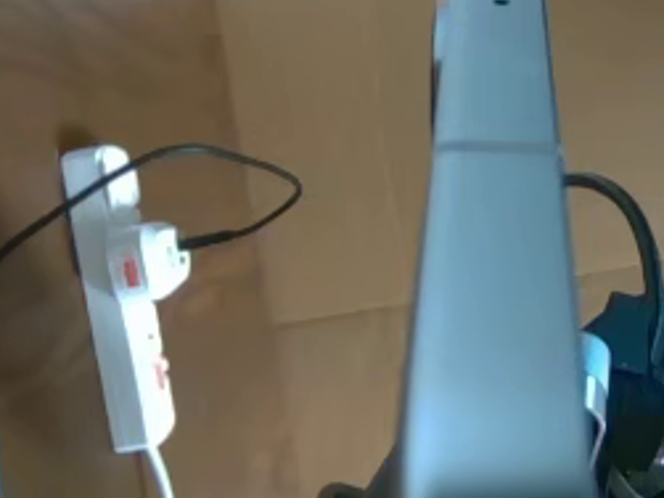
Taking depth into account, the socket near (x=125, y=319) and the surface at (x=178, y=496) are 7.0 inches apart.
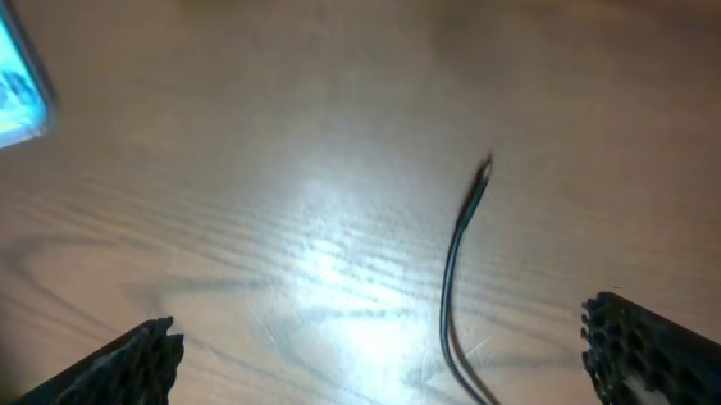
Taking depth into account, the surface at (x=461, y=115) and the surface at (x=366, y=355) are 6.3 inches apart.
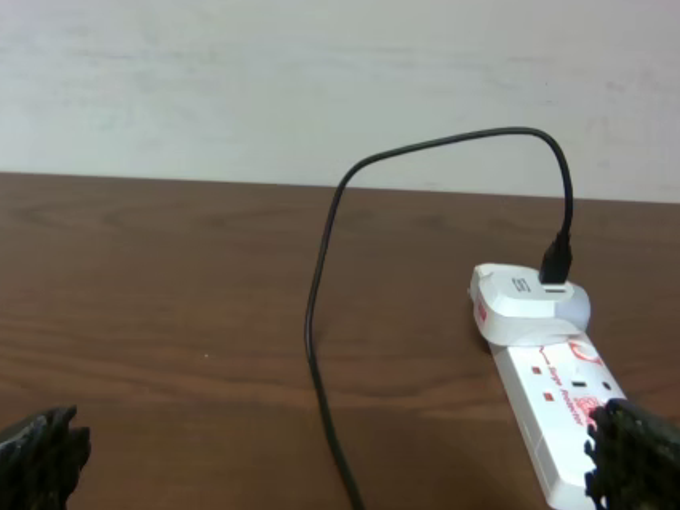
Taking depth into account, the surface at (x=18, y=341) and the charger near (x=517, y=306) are 13.7 inches apart.
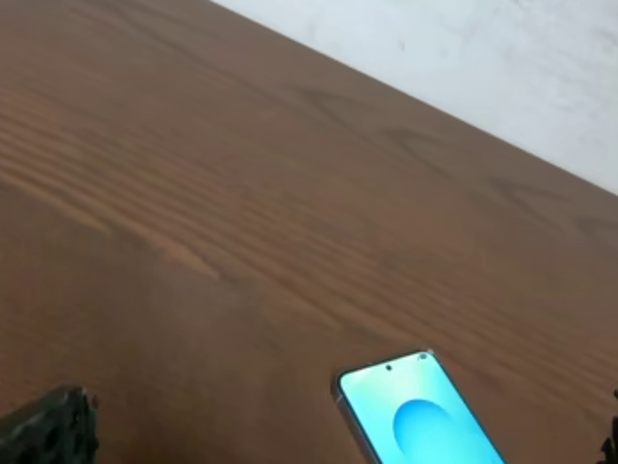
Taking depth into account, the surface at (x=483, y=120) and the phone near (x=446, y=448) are 16.4 inches apart.
